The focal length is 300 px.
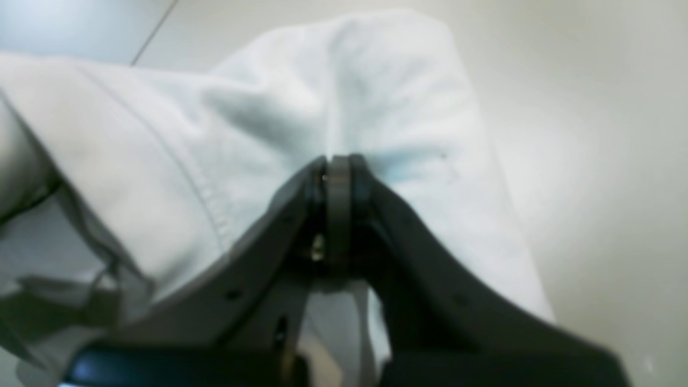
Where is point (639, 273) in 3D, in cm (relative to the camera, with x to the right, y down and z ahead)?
(15.9, 4.3, 15.6)

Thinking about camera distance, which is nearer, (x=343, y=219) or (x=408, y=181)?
(x=343, y=219)

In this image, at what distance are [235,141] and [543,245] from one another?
0.539 feet

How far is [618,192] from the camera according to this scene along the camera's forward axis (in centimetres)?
16.1

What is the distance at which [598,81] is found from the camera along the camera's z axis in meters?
0.168

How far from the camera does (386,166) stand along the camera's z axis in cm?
13.1

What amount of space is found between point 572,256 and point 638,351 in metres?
0.060

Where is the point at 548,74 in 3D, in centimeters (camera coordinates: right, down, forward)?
(11.7, -6.8, 16.8)

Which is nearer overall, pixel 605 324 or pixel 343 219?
pixel 343 219

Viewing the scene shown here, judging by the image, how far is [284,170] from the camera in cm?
13.5

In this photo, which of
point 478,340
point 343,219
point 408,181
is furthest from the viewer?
point 408,181

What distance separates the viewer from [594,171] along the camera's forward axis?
0.162 meters

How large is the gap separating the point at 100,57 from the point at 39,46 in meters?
0.034

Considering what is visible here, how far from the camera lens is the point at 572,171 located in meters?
0.161

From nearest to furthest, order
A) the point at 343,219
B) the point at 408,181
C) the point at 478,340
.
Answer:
the point at 478,340, the point at 343,219, the point at 408,181

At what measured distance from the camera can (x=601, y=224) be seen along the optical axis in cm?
15.8

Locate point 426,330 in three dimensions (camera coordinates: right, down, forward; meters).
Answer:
(0.017, 0.028, 0.061)

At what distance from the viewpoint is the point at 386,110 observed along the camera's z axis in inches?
5.29

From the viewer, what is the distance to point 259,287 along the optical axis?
0.200ft

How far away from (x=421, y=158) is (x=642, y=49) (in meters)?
0.167

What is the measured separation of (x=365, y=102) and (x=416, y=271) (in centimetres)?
9.3

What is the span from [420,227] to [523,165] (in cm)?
11.4

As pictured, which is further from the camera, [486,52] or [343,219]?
[486,52]
